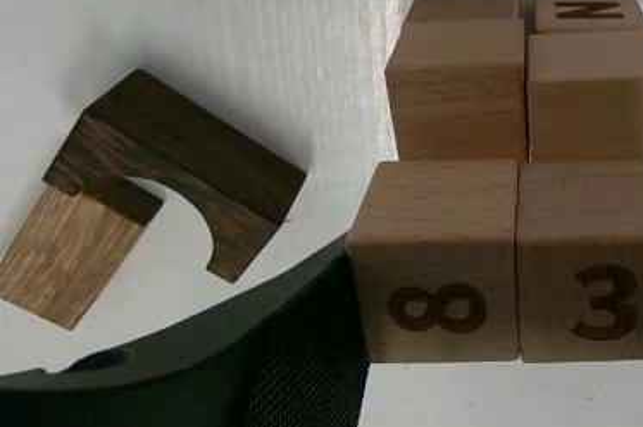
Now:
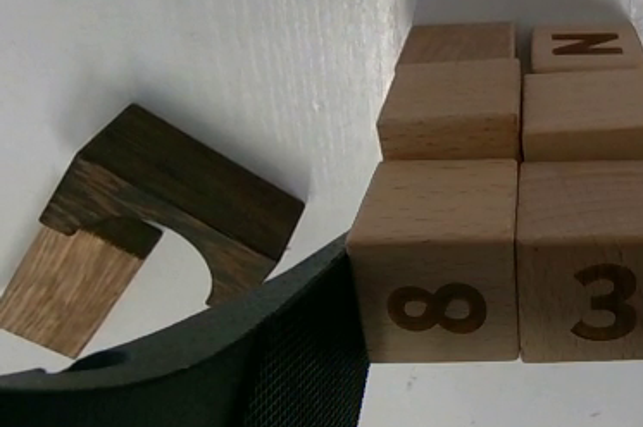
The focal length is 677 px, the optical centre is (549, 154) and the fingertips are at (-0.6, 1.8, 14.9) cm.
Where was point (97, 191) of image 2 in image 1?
[102, 150]
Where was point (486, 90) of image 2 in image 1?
[491, 53]
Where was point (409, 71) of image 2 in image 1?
[415, 31]
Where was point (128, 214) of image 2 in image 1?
[132, 174]
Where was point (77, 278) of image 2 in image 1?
[77, 245]
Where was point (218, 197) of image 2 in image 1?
[221, 160]
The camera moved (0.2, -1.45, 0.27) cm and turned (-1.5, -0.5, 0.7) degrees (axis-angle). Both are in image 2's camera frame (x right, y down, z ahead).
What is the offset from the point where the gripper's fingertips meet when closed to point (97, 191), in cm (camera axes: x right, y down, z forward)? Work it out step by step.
In image 1: (102, 150)
Lens distortion: small
With the camera's turn undone = (102, 150) rotated by (1.5, 0.5, -0.7) degrees = (110, 138)
Shift in y = 138 - 191 = -53 px
Pixels from centre = 138 - 154 = -16 px
Depth = (focal length * move down - pixels from centre * move ahead) / shift = (677 * (-1.45) - (-16) * 0.27) / (-53) = (-981.65 - (-4.32)) / (-53) = -977.33 / (-53) = 18.4 cm
Right of the camera = (x - centre x) * depth / focal length = (97 - 549) * 18.4 / 677 = -12.3 cm
Down from the camera = (y - centre y) * depth / focal length = (191 - 154) * 18.4 / 677 = 1.0 cm
Offset = (right, down, depth) - fingertips = (-12.3, 1.0, 18.4) - (-0.6, 1.8, 14.9) = (-11.7, -0.8, 3.5) cm
Between the fingers? no
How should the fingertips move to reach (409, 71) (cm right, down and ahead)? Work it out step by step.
In image 1: (415, 31)
Lens distortion: small
With the camera's turn undone = (415, 31) rotated by (1.5, 0.5, -0.7) degrees = (419, 14)
Shift in y = 14 - 71 = -57 px
Pixels from centre = 14 - 154 = -140 px
Depth = (focal length * move down - pixels from centre * move ahead) / shift = (677 * (-1.45) - (-140) * 0.27) / (-57) = (-981.65 - (-37.8)) / (-57) = -943.85 / (-57) = 16.6 cm
Right of the camera = (x - centre x) * depth / focal length = (409 - 549) * 16.6 / 677 = -3.4 cm
Down from the camera = (y - centre y) * depth / focal length = (71 - 154) * 16.6 / 677 = -2.0 cm
Offset = (right, down, depth) - fingertips = (-3.4, -2.0, 16.6) - (-0.6, 1.8, 14.9) = (-2.8, -3.8, 1.7) cm
Between the fingers? no
